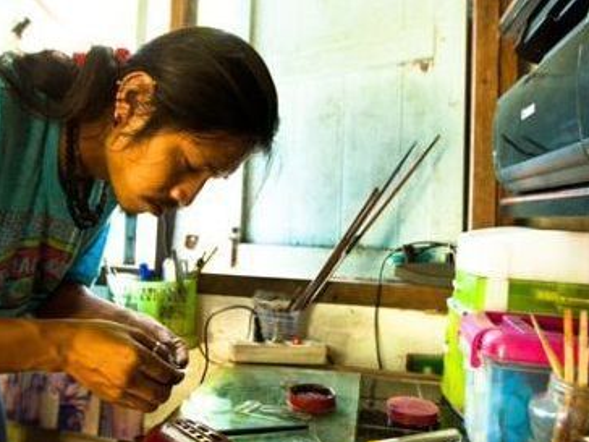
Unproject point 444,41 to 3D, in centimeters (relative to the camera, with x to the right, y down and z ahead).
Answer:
(49, -59, 173)

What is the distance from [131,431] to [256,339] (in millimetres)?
496

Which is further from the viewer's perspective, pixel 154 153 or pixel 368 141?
pixel 368 141

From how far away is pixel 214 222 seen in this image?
2.01 meters

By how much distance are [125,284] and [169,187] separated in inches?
33.5

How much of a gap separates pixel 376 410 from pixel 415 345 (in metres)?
0.47

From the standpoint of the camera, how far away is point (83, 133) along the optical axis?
0.95 metres

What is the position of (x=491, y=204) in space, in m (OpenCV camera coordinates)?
(0.57, -0.05, 1.55)

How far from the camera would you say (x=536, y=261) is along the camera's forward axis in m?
1.00

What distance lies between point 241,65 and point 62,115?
1.12ft

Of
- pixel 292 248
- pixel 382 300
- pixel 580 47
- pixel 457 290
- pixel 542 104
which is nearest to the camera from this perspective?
pixel 580 47

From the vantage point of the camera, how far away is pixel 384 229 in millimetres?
1801

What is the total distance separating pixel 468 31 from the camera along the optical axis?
1.69 meters

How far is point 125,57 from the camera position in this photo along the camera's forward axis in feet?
3.20

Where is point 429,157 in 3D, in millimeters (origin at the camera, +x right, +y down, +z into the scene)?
(442, -208, 1739)

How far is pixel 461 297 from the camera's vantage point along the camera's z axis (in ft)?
3.78

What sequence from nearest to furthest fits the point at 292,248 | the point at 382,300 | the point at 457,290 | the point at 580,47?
1. the point at 580,47
2. the point at 457,290
3. the point at 382,300
4. the point at 292,248

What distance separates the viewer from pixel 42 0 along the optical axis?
9.24 feet

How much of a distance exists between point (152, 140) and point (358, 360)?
3.39 feet

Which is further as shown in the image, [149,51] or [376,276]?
[376,276]

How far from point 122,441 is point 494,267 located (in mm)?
1263

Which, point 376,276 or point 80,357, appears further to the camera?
point 376,276

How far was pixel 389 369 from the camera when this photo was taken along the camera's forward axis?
5.10 ft
